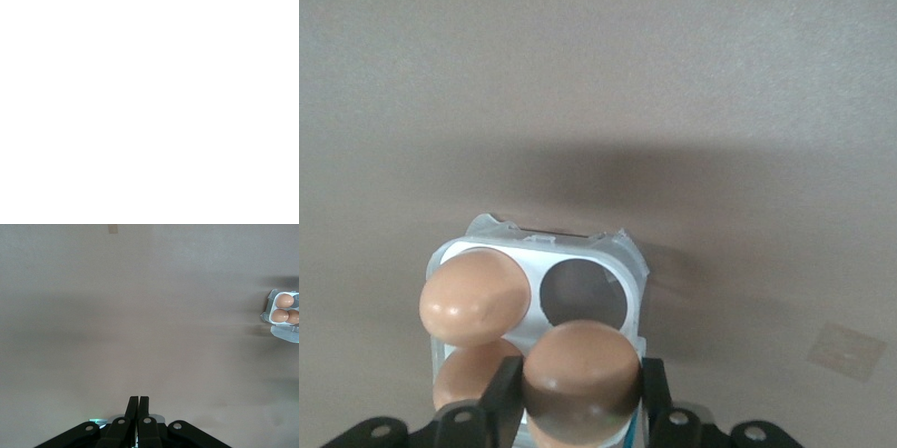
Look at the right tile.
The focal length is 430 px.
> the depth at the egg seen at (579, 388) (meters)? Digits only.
0.137
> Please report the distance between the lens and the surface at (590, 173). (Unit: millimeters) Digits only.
211
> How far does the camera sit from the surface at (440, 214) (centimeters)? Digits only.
23.7
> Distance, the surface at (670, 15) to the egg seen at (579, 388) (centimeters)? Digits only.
15.6
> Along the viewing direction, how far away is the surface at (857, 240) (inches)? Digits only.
7.4
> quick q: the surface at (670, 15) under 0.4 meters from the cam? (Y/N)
Y.
